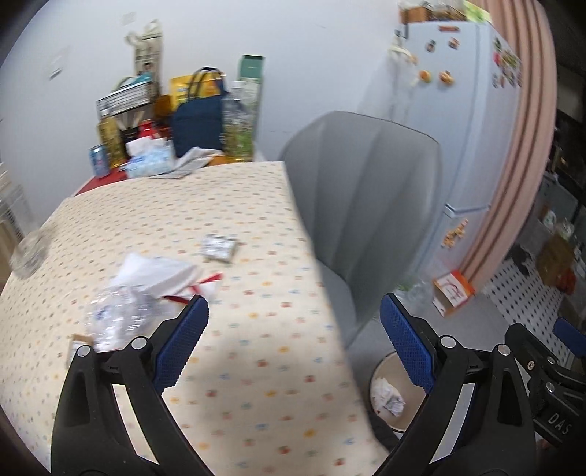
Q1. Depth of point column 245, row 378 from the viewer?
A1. Approximately 17.3 centimeters.

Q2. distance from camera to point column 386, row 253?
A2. Approximately 48.6 centimeters.

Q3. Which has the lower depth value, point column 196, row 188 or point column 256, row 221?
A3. Point column 256, row 221.

